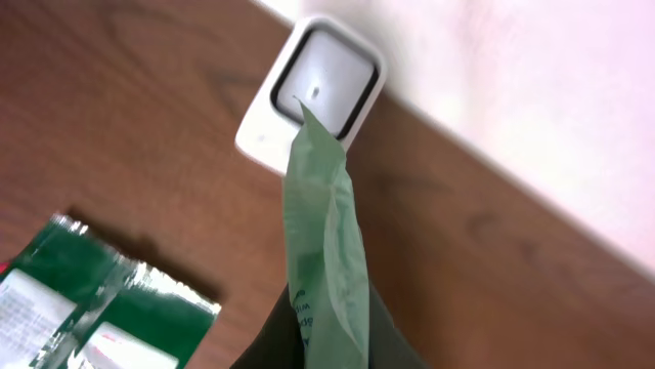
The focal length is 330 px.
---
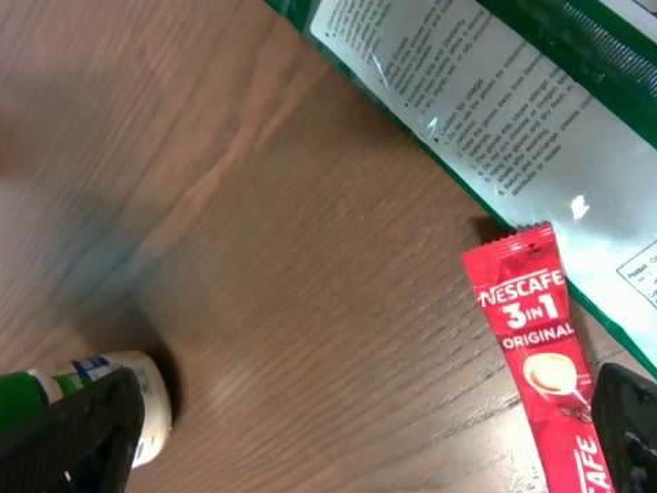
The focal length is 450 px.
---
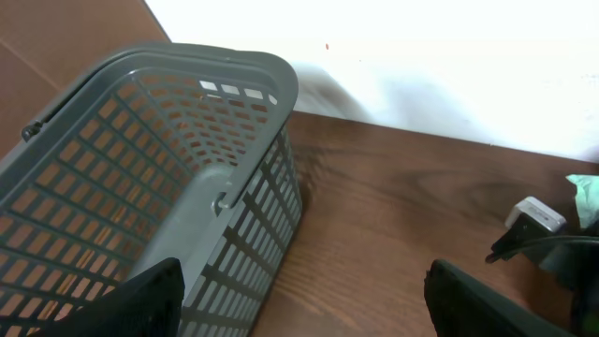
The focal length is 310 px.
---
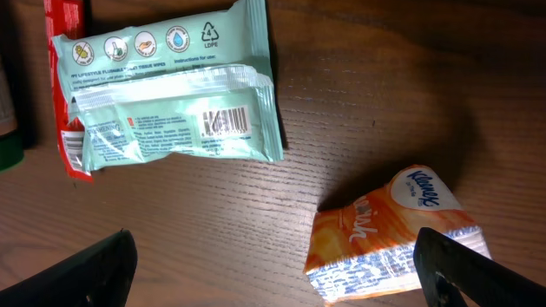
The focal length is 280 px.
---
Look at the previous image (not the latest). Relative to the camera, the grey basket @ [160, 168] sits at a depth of 50.0 centimetres.
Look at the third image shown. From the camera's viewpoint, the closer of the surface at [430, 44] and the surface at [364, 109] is the surface at [430, 44].
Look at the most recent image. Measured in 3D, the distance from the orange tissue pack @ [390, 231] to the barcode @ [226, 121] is 9.6 centimetres.
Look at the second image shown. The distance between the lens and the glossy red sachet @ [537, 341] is 15.2 centimetres.
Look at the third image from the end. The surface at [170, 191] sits 26.2 centimetres from the camera.
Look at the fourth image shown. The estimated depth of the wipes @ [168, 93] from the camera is 15.1 centimetres.
